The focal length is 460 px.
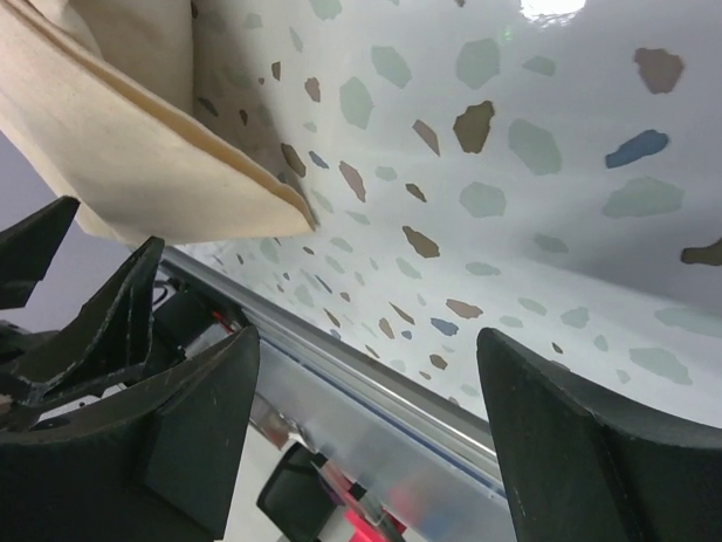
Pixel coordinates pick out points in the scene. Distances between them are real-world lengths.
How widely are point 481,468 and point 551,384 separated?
28.4 cm

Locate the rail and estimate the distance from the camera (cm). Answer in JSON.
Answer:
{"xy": [376, 392], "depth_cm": 40.0}

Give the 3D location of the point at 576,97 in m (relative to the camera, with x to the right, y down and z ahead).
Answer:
(0.053, -0.043, 0.113)

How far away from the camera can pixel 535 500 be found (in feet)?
0.317

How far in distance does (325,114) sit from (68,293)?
0.741m

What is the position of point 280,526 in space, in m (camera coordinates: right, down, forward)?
(-0.413, 1.306, 2.320)

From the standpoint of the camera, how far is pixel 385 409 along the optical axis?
411 mm

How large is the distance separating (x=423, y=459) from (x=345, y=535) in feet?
7.277

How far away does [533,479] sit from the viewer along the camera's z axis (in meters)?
0.098

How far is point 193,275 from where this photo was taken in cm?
56.0

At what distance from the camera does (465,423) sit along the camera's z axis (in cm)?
31.2

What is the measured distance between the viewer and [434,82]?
140mm

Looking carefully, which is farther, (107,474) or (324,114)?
(324,114)

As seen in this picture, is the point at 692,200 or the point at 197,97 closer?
the point at 692,200

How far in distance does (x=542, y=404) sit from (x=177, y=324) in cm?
54.6

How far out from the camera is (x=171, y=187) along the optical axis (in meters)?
0.236

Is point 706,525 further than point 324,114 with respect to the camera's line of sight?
No

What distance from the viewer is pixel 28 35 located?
0.165 meters
